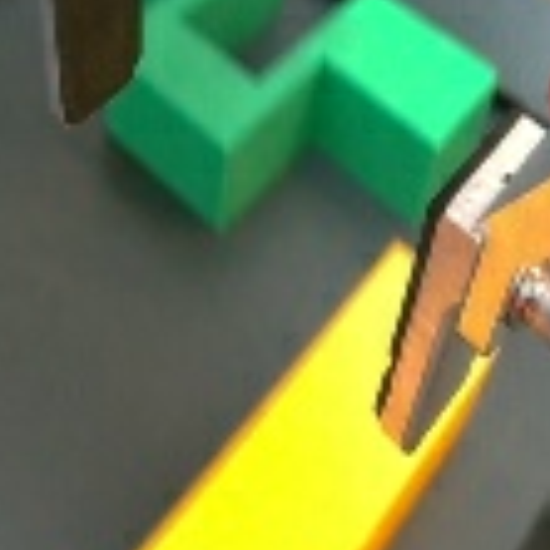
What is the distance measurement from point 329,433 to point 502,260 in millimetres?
97

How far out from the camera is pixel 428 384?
0.131 meters

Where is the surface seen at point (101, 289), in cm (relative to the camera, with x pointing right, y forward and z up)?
(-6.0, 26.5, -0.4)

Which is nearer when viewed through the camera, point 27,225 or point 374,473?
point 374,473

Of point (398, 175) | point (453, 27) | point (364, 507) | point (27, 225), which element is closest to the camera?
point (364, 507)

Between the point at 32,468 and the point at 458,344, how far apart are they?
0.474 ft

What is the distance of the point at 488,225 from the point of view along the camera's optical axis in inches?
4.38

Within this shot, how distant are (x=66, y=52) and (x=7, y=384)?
0.332 feet

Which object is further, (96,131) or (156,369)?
(96,131)

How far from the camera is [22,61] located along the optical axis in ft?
1.052

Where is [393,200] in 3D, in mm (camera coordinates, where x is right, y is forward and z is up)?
(44, 303, 20)

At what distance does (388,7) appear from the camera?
0.319 metres

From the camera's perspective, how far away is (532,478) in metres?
0.251

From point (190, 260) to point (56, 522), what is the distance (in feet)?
0.294

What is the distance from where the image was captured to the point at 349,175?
1.021ft

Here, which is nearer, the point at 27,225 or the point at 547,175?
the point at 547,175

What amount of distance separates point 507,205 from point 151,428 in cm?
15.3

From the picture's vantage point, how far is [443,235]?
115mm

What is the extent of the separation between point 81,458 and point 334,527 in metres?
0.084

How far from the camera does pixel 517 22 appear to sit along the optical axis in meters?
0.339

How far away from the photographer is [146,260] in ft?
0.899

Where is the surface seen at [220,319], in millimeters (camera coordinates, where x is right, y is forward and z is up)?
(-19, 265, -12)

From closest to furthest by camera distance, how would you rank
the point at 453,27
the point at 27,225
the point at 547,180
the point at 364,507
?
1. the point at 547,180
2. the point at 364,507
3. the point at 27,225
4. the point at 453,27
